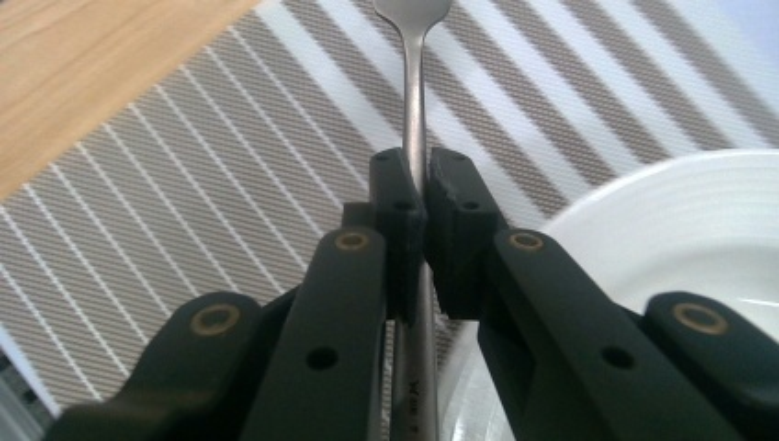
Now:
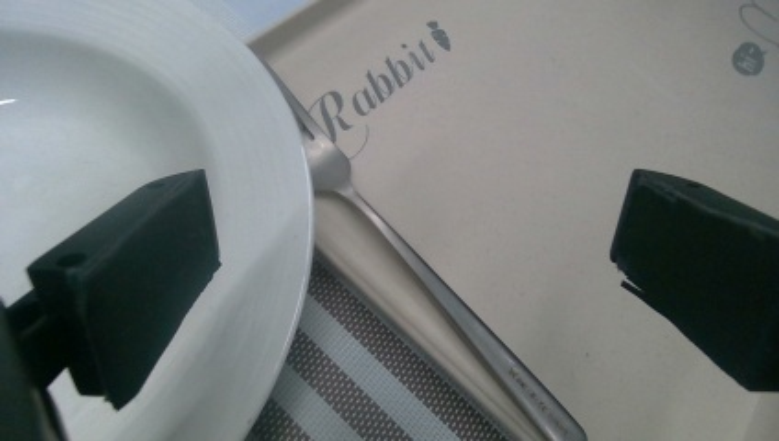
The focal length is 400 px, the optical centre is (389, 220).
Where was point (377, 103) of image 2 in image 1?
out of view
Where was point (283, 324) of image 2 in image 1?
out of view
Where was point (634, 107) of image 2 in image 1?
out of view
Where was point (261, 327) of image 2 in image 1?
out of view
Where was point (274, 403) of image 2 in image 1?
out of view
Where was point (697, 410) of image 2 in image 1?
out of view
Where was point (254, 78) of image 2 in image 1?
out of view
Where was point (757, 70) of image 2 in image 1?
out of view
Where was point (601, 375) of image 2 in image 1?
out of view
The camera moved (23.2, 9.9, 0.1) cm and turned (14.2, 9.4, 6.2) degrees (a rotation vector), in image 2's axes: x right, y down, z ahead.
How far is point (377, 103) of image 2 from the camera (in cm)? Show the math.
In image 1: out of view, so can't triangulate
Depth ≈ 18.4 cm
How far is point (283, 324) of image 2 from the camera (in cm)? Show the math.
In image 1: out of view, so can't triangulate
Depth ≈ 11.3 cm
